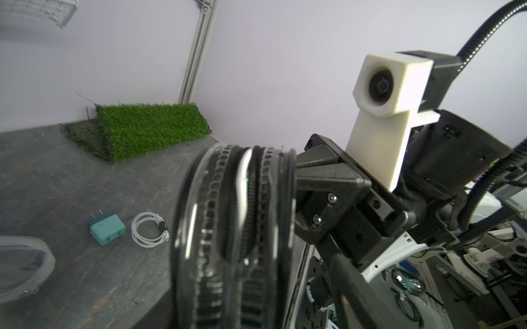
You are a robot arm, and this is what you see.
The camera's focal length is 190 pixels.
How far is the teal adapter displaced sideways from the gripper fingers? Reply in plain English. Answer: 29.6 centimetres left.
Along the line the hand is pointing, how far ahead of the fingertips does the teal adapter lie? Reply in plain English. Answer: Still 19.2 centimetres.
